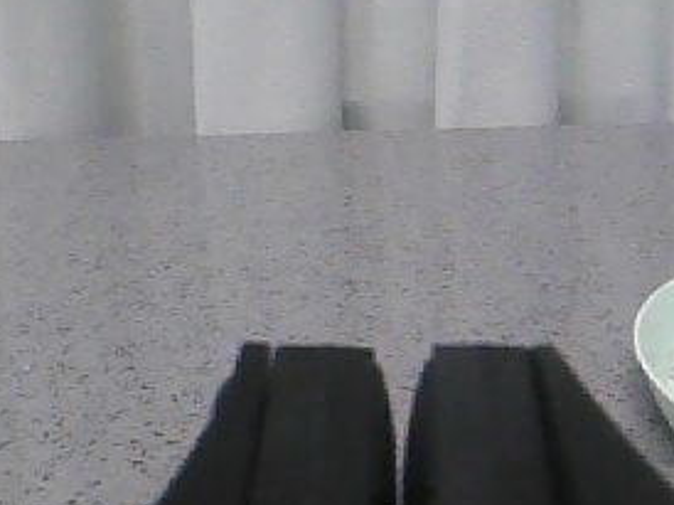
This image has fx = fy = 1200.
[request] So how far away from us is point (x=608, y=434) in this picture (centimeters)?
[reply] Point (x=608, y=434) sits about 9.7 cm away.
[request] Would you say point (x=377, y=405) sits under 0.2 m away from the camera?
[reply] yep
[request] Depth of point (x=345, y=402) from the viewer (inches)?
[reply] The depth is 4.1 in.
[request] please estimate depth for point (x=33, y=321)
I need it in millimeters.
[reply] 469 mm or so.
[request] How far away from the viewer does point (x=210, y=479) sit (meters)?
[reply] 0.092 m, roughly.
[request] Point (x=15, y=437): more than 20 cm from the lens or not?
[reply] yep
